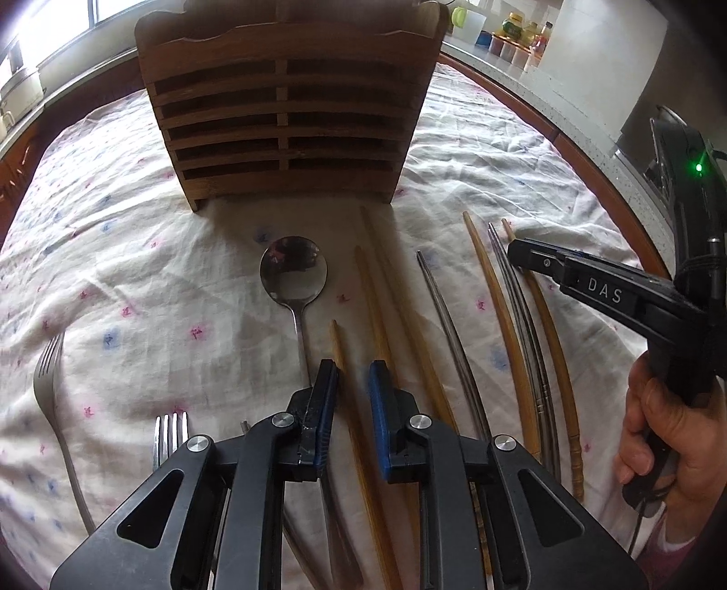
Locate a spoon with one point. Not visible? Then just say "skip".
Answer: (294, 277)
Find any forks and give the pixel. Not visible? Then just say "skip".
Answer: (170, 430)
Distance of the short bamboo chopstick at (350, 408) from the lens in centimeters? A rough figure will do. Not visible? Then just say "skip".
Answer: 12 centimeters
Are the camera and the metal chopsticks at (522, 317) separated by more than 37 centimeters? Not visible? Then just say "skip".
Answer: no
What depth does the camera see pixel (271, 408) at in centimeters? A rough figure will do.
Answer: 11 centimeters
